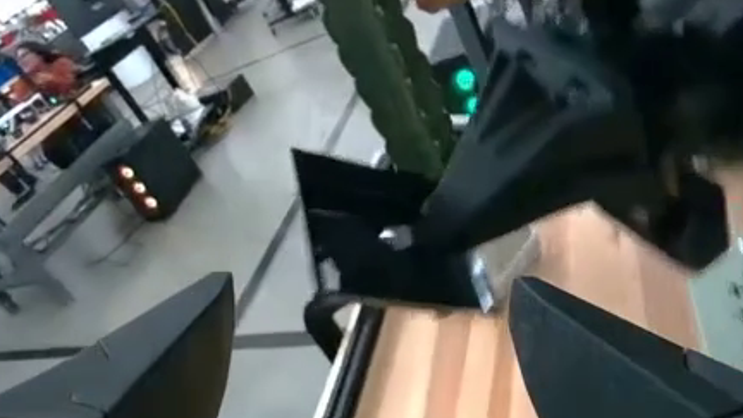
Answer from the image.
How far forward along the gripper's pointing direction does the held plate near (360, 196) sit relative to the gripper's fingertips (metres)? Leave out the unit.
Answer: 0.076
